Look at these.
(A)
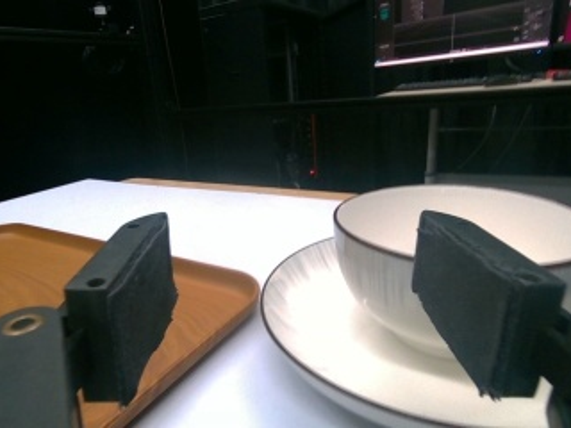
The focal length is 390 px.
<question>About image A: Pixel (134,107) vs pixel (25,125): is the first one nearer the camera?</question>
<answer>No</answer>
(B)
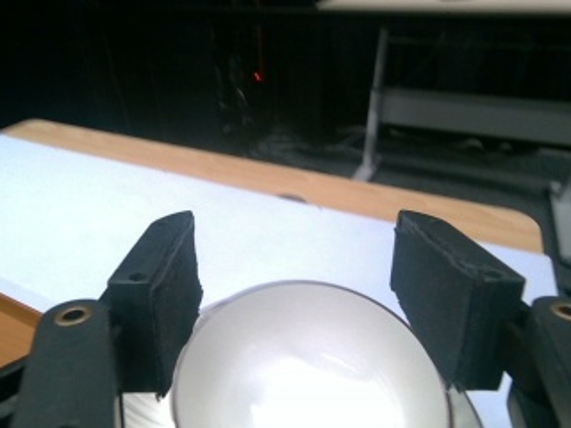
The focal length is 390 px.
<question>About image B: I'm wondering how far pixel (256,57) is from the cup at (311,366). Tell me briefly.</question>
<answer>About 1.99 meters apart.</answer>
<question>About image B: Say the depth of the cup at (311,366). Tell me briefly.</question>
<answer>0.21 meters.</answer>
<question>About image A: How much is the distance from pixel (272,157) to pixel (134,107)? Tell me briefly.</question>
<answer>roughly 0.62 meters</answer>
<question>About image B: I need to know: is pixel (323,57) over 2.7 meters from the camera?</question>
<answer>No</answer>
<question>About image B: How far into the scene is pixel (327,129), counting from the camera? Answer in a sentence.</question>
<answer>Pixel (327,129) sits about 1.89 meters away.</answer>
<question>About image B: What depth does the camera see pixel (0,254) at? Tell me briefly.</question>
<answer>Around 0.34 meters.</answer>
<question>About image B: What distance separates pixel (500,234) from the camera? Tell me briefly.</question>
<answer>Close to 0.39 meters.</answer>
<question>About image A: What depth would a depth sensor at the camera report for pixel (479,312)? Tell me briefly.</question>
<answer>Depth: 0.08 meters.</answer>
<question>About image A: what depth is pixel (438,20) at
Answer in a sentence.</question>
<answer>That's 1.53 meters.</answer>
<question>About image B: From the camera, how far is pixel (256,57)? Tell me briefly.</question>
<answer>1.98 meters, roughly.</answer>
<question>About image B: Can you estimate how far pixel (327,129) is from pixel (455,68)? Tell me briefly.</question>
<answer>roughly 0.59 meters</answer>
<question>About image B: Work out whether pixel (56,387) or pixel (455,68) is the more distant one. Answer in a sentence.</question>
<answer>That would be pixel (455,68).</answer>
